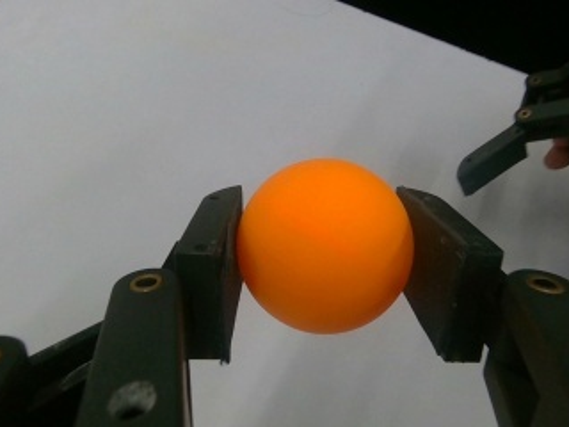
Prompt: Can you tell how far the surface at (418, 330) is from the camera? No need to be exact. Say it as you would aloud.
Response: two hundred three millimetres

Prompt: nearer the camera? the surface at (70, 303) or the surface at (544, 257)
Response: the surface at (70, 303)

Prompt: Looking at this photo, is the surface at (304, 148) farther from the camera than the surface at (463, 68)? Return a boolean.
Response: false

